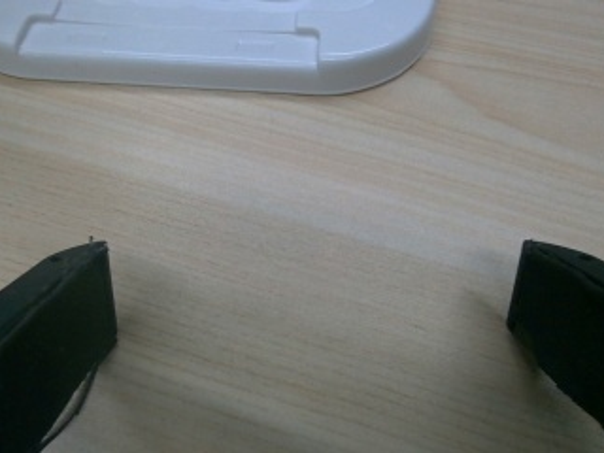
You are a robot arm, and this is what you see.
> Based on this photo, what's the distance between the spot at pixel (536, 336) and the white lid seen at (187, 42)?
Approx. 12.1 cm
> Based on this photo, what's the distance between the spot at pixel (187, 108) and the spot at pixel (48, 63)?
Approx. 4.7 cm
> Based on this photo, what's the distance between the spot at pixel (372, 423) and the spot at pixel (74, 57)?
Approx. 13.3 cm
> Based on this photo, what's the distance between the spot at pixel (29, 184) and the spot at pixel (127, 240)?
Approx. 3.6 cm
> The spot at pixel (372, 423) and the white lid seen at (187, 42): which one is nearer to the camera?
The spot at pixel (372, 423)
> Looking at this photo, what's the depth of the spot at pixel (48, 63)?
Approx. 12.4 cm
